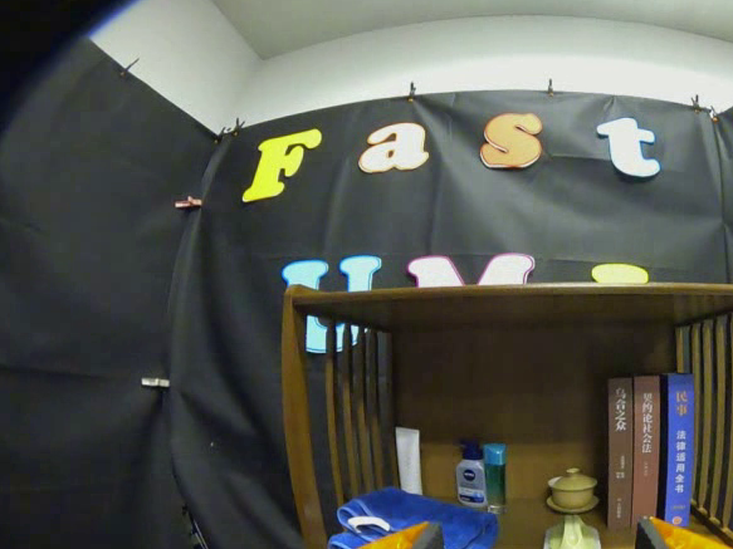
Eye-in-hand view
**Question:** If I'm looking through this camera, how far away is the small bottles at (x=475, y=478) (cm)? Return JSON.
**Answer:** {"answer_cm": 60.1}

**Question:** If I'm looking through this camera, how far away is the spot at pixel (x=674, y=287) (cm)? Return JSON.
**Answer:** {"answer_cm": 32.3}

**Question:** If I'm looking through this camera, how far away is the spot at pixel (x=480, y=172) (cm)? Return JSON.
**Answer:** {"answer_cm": 121.0}

**Question:** If I'm looking through this camera, how far away is the spot at pixel (x=312, y=547) (cm)? Return JSON.
**Answer:** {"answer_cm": 39.8}

**Question:** If I'm looking through this camera, how far away is the spot at pixel (x=312, y=485) (cm)? Return JSON.
**Answer:** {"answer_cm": 43.9}

**Question:** If I'm looking through this camera, how far away is the spot at pixel (x=645, y=176) (cm)? Return JSON.
**Answer:** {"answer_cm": 104.4}

**Question:** How far into the scene is the spot at pixel (x=381, y=500), counting from the camera (cm)? Return JSON.
**Answer:** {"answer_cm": 49.0}

**Question:** the depth at the spot at pixel (x=698, y=434) (cm)? Return JSON.
**Answer:** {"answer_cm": 39.9}

